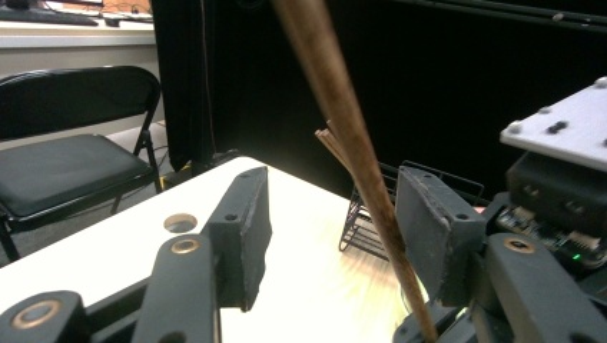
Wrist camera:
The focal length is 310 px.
**Tell which is farther away: point (238, 155) or point (72, 56).
A: point (72, 56)
B: point (238, 155)**
B: point (238, 155)

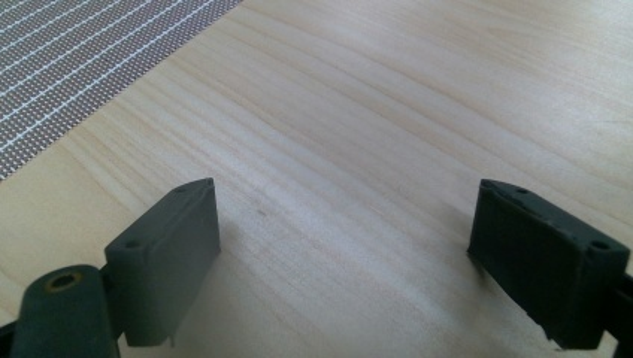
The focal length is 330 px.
**Tell which is farther away: point (462, 242) or point (335, 91).
A: point (335, 91)
B: point (462, 242)**
A: point (335, 91)

